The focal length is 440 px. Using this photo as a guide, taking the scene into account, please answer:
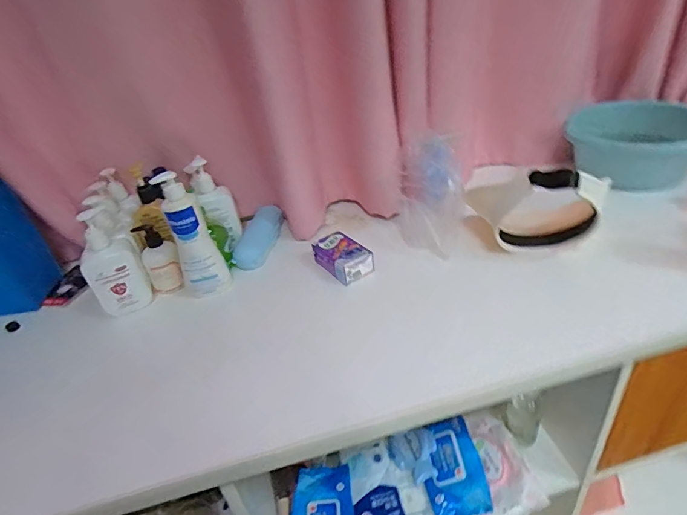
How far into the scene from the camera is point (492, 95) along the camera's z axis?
1013 millimetres

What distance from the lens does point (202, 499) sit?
90.9 cm

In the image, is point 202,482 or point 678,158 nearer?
point 202,482

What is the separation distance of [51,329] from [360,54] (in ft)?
2.592

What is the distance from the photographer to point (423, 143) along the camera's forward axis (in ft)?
2.783

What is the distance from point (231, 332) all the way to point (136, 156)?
0.406 m

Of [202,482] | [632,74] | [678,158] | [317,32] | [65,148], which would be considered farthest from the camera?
[632,74]

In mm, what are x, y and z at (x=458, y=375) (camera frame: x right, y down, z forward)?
(234, 239, 890)

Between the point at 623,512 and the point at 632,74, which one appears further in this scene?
the point at 623,512

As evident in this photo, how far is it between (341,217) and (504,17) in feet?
1.759

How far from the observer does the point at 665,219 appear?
812 millimetres

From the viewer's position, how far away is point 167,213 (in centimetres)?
71.2

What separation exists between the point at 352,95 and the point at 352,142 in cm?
10.1

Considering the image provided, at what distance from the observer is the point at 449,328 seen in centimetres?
88.9

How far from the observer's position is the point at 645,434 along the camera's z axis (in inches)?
32.33

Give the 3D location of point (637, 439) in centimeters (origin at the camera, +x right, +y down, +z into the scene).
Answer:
(55.1, 34.2, 82.1)

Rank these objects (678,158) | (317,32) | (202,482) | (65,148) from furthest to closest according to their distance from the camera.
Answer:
(678,158) > (317,32) > (65,148) > (202,482)

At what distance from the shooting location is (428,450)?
2.991 ft

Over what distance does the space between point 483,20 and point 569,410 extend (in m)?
0.829

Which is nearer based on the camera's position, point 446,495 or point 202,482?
point 202,482

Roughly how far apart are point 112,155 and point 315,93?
407mm

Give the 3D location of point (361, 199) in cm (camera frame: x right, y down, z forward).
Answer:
(4.1, -13.2, 100.0)

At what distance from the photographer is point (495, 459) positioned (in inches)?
35.04
